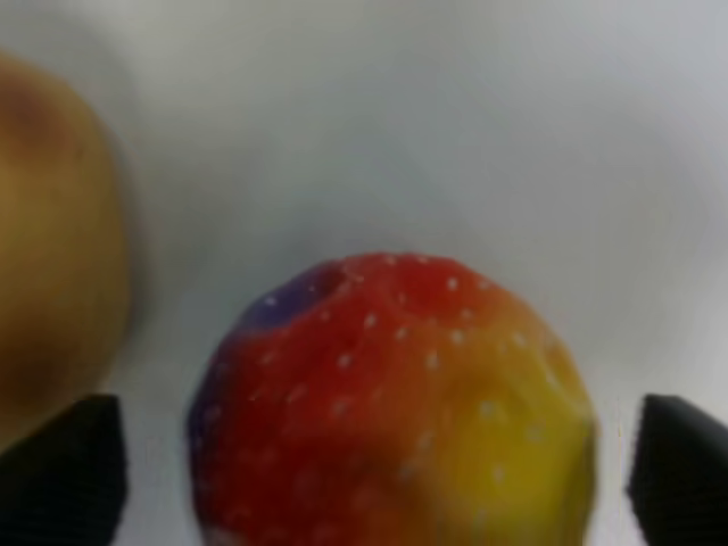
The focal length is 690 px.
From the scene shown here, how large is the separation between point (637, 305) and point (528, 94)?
49 mm

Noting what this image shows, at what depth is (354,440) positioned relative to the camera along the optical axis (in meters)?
0.09

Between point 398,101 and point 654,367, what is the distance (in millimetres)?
76

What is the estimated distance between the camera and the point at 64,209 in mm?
107

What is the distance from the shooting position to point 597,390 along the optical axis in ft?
0.47

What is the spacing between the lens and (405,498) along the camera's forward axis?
0.09 m

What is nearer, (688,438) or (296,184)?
(688,438)

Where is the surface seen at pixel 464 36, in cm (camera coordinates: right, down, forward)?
(2.0, -4.8, 14.2)

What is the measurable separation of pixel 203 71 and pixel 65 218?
46 millimetres

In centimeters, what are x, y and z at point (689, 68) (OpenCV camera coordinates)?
(6.7, -4.3, 14.5)

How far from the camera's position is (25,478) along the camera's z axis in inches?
3.48

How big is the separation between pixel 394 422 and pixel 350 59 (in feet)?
0.27

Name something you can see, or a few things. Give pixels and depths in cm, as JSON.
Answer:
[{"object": "ball", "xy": [398, 399], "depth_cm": 9.0}, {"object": "potato", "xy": [51, 284], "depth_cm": 10.5}]

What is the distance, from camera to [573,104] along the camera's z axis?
0.14 meters

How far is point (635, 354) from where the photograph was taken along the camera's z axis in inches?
5.67

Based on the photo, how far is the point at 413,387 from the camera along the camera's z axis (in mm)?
91

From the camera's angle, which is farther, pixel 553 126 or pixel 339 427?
pixel 553 126
